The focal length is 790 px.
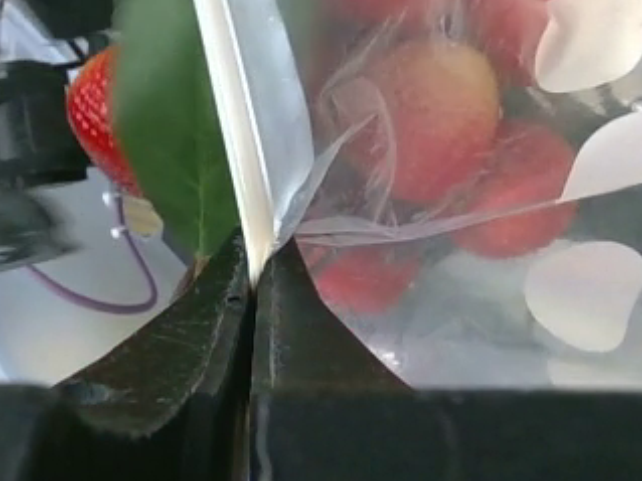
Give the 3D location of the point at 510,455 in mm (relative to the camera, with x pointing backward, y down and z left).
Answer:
(-34, 9, -8)

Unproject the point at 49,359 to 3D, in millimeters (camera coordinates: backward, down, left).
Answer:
(-866, 128, 296)

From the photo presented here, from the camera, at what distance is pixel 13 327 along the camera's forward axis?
0.933m

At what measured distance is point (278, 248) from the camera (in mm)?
130

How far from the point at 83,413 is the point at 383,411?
17 millimetres

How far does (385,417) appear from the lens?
34 millimetres

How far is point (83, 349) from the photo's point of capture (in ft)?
2.619

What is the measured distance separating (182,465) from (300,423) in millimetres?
22

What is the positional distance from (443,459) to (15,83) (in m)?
0.539

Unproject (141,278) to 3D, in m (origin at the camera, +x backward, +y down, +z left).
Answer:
(-0.682, 0.032, 0.154)

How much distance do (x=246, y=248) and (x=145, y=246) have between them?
0.553 meters

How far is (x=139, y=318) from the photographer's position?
2.293ft

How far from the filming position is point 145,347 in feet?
0.294

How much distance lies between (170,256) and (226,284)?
54.1cm

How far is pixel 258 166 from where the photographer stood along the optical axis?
136 millimetres

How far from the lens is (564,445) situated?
0.034 m

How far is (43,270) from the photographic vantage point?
0.836 metres
